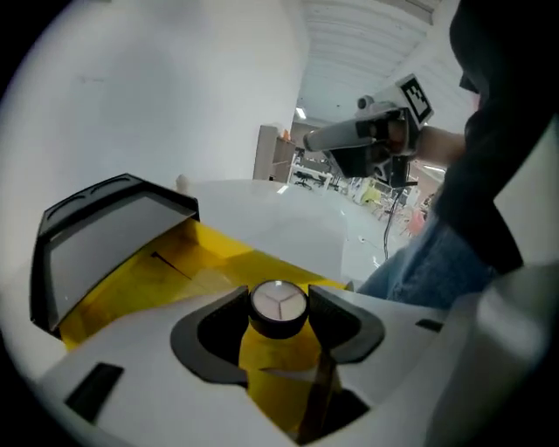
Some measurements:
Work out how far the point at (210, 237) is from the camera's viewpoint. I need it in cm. around 16.4 centimeters
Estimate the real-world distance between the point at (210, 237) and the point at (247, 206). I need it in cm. around 19.0 centimeters
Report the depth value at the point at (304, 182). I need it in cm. around 392.0 centimeters
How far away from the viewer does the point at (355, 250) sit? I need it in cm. around 197.7 centimeters
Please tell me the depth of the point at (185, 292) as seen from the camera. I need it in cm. around 12.3 centimeters
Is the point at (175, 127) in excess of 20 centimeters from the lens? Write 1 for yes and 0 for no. 1
